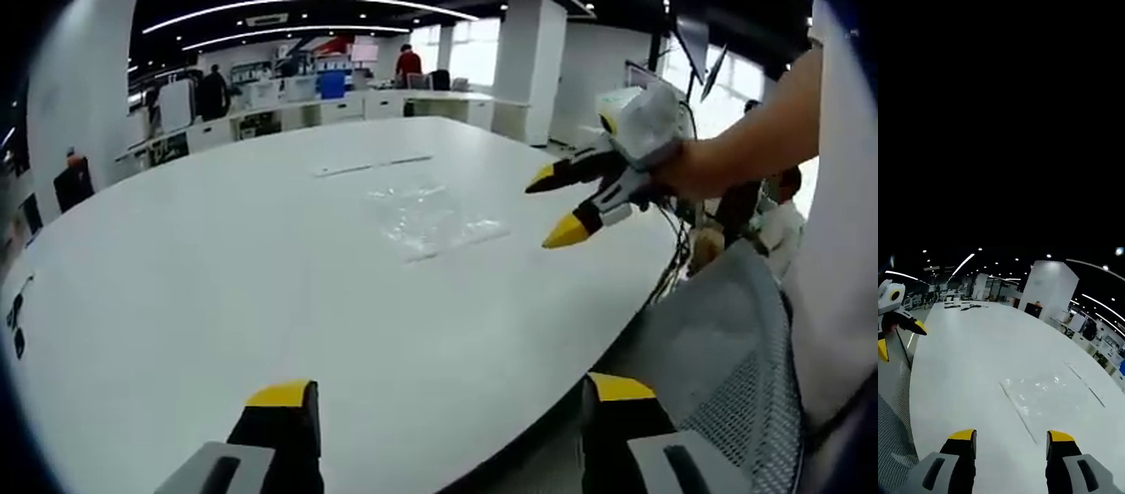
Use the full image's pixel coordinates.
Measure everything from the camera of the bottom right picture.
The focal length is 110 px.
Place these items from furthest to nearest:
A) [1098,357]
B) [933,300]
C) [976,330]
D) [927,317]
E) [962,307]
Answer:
1. [933,300]
2. [1098,357]
3. [962,307]
4. [927,317]
5. [976,330]

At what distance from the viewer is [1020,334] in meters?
0.57

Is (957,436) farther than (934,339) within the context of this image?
No

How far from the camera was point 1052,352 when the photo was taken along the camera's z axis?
0.50 meters

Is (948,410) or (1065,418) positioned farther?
(1065,418)

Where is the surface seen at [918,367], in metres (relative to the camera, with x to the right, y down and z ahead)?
(-0.233, -0.013, 0.239)

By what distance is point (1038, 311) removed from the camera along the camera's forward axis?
2.37 meters

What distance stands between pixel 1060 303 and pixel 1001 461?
135.06 inches

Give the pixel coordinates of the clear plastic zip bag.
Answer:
(1045, 396)

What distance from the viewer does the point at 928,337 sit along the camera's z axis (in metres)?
0.37

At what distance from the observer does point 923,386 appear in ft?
0.67

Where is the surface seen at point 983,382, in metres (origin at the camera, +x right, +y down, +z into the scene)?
(-0.044, 0.028, 0.256)

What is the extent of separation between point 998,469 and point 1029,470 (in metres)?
0.05

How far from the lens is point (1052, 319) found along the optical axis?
8.279 ft

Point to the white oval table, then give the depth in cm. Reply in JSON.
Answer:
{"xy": [964, 365], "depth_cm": 28.5}

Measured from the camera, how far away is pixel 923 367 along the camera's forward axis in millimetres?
244

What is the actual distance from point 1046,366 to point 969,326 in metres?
0.41

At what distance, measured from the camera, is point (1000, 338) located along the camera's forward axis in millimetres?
463

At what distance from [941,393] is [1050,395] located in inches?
10.78
